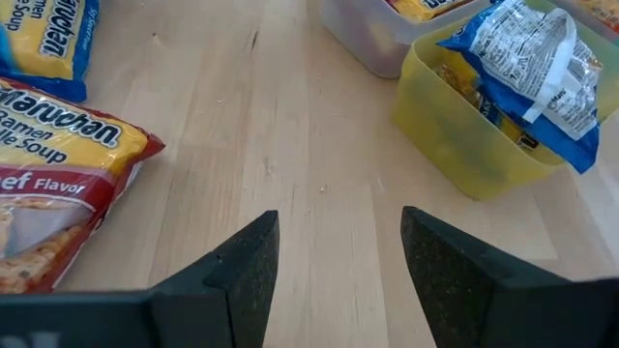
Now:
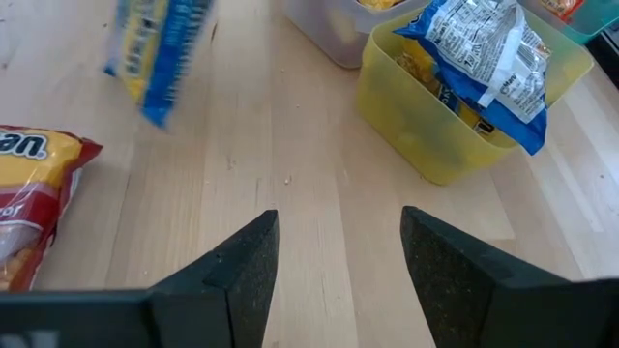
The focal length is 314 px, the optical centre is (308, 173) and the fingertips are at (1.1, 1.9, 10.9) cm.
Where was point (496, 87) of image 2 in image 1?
[543, 102]
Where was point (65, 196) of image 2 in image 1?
[121, 185]
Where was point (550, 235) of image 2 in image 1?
[598, 259]
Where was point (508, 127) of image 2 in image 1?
[555, 143]
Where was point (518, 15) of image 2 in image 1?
[569, 28]
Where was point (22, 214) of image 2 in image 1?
[81, 194]
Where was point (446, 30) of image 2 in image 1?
[491, 43]
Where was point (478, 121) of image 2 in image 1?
[521, 135]
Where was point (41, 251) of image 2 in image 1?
[88, 231]
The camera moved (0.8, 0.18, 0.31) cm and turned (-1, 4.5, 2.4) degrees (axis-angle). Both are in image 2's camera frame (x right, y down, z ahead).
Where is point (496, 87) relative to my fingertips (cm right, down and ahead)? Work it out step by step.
In image 1: (543, 102)
Lens distortion: small
Without the rotation = (543, 102) rotated by (1, -4.5, -2.4) degrees = (504, 91)
Parallax in x = 504 − 496 = 8 px, too small to triangulate
Depth ≈ 19.4 cm
Right of the camera = (x − centre x) × depth / focal length = (496 − 308) × 19.4 / 314 = 11.6 cm
Down from the camera = (y − centre y) × depth / focal length = (87 − 173) × 19.4 / 314 = -5.3 cm
Offset = (right, down, depth) − fingertips = (11.6, -5.3, 19.4) − (1.1, 1.9, 10.9) = (10.5, -7.2, 8.5) cm
Would the fingertips close on that exact spot? no
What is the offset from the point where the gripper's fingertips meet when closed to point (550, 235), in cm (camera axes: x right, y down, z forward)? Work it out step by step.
In image 1: (598, 259)
Lens distortion: small
Without the rotation = (598, 259) rotated by (1, -4.5, -2.4) degrees = (557, 237)
Parallax in x = 557 − 550 = 7 px, too small to triangulate
Depth ≈ 25.5 cm
Right of the camera ≈ 19.9 cm
Down from the camera ≈ 5.1 cm
Offset = (right, down, depth) − fingertips = (19.9, 5.1, 25.5) − (1.1, 1.9, 10.9) = (18.8, 3.2, 14.6) cm
Would the fingertips close on that exact spot? no
